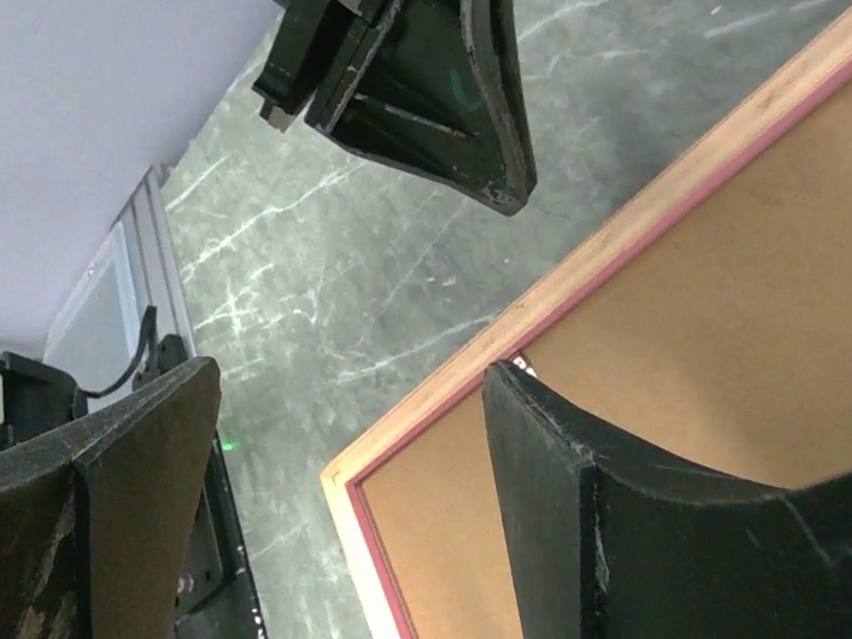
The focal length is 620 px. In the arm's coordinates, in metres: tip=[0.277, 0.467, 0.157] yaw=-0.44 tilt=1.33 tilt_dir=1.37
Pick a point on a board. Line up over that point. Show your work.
Board: at (746, 323)
Going straight down, the gripper lands at: (596, 430)
Gap right in the picture ~ 0.058 m
Gap up in the picture ~ 0.030 m
Picture right, in the arm's axes = (cos(yaw), sin(yaw)) = (cos(-0.44), sin(-0.44)) = (0.905, -0.426)
Picture up, in the arm's axes = (-sin(yaw), cos(yaw)) = (0.426, 0.905)
Move = gap right * picture right + gap up * picture up = 0.058 * (0.905, -0.426) + 0.030 * (0.426, 0.905) = (0.065, 0.002) m
New position = tip + move = (0.277, 0.467) + (0.065, 0.002) = (0.342, 0.469) m
Distance to move = sqrt(0.065**2 + 0.002**2) = 0.065 m
Lined up already (within 0.02 m)? 0.065 >= 0.02, so no
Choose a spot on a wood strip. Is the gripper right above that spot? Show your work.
Wood strip: at (729, 149)
Going straight down, the gripper lands at: (596, 430)
Gap right in the picture ~ 0.067 m
Gap up in the picture ~ 0.090 m
Picture right, in the arm's axes = (cos(yaw), sin(yaw)) = (cos(-0.44), sin(-0.44)) = (0.905, -0.426)
Picture up, in the arm's axes = (-sin(yaw), cos(yaw)) = (0.426, 0.905)
Move = gap right * picture right + gap up * picture up = 0.067 * (0.905, -0.426) + 0.090 * (0.426, 0.905) = (0.099, 0.053) m
New position = tip + move = (0.277, 0.467) + (0.099, 0.053) = (0.376, 0.520) m
Distance to move = sqrt(0.099**2 + 0.053**2) = 0.112 m
Lined up (within 0.02 m)? 0.112 >= 0.02, so no
